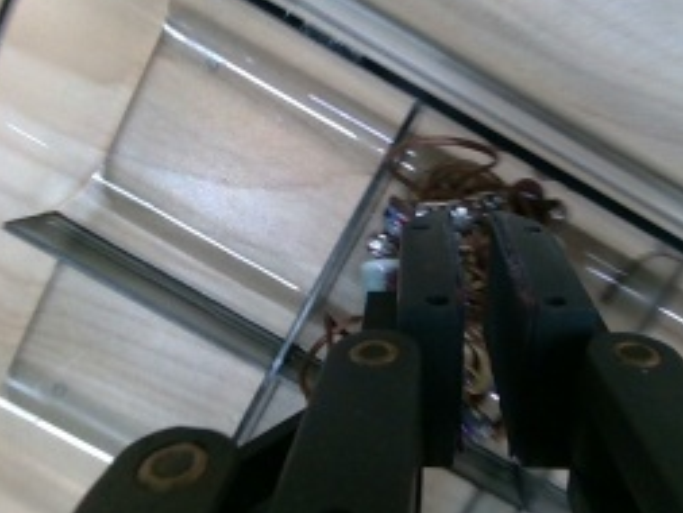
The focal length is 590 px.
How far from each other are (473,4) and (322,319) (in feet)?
0.261

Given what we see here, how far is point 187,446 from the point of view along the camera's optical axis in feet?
0.207

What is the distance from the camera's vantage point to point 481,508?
147 mm

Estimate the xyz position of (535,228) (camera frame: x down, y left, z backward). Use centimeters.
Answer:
(-0.5, -3.2, -9.4)

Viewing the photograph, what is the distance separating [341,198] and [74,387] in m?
0.084

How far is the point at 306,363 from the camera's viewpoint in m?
0.144

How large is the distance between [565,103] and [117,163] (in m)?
0.103

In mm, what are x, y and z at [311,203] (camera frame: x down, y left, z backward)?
(-12, 6, -137)

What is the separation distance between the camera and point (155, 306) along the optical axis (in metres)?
0.149

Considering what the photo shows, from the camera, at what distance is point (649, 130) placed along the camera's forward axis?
12.2 centimetres

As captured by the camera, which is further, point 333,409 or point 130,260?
point 130,260

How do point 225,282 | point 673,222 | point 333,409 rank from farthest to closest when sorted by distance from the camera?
point 225,282
point 673,222
point 333,409

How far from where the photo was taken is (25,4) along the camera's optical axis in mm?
141

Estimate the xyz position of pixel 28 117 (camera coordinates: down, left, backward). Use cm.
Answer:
(-3.3, 7.2, -14.6)

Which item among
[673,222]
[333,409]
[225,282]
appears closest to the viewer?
[333,409]

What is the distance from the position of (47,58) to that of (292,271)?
74mm

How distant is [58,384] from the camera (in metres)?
0.159

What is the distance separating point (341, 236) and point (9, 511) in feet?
0.387

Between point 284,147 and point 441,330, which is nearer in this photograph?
point 441,330

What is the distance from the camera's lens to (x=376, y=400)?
64mm

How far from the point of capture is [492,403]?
130mm

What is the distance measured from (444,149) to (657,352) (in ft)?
0.241
